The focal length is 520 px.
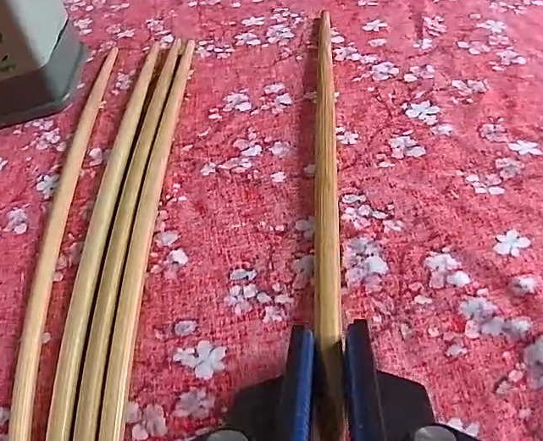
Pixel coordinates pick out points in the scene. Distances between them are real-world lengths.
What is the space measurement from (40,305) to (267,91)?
0.391 ft

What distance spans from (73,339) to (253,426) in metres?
0.078

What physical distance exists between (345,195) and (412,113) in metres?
0.047

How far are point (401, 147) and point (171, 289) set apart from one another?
9.0 centimetres

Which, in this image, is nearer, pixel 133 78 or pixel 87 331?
pixel 87 331

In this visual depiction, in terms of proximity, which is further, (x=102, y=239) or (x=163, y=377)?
(x=102, y=239)

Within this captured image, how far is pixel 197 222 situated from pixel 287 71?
0.274 ft

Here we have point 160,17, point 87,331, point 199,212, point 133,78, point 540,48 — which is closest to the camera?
point 87,331

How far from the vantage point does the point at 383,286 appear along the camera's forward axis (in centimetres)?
14.2

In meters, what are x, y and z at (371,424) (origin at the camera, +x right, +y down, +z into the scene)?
(0.016, 0.034, 0.080)

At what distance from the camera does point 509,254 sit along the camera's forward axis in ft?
0.459

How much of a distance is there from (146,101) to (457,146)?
4.99 inches

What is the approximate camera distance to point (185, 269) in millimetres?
157

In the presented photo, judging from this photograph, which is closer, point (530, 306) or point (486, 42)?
point (530, 306)

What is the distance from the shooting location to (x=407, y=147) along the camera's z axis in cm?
17.5

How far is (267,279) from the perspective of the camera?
0.150m

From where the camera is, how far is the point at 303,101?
199 millimetres

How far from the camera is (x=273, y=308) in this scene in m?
0.144

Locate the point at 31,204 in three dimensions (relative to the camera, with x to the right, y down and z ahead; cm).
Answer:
(-9.4, -0.6, 18.9)

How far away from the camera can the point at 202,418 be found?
0.416 feet

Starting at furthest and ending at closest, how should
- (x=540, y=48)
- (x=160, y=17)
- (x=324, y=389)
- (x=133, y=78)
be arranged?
(x=160, y=17)
(x=133, y=78)
(x=540, y=48)
(x=324, y=389)

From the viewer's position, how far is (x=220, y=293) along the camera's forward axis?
150 millimetres

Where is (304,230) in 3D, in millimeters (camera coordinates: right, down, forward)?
(10, 3, 159)
